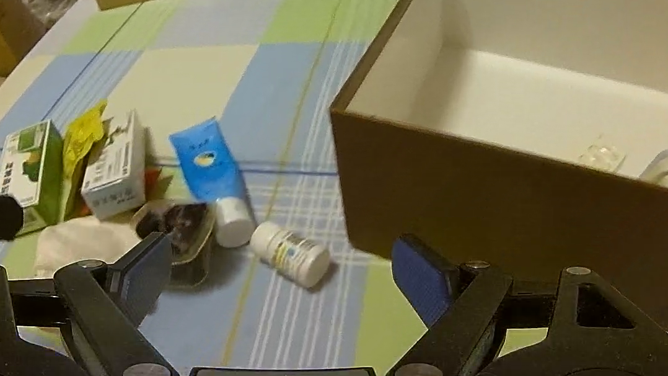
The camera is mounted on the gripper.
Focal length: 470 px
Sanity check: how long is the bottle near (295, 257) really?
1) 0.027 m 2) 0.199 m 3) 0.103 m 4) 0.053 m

4) 0.053 m

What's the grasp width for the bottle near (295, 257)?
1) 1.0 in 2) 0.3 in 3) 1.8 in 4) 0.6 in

1) 1.0 in

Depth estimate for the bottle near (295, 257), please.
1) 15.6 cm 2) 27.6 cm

2) 27.6 cm

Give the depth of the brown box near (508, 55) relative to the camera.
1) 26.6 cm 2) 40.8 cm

2) 40.8 cm

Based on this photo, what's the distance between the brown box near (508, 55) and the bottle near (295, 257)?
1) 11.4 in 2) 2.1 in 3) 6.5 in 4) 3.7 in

1) 11.4 in

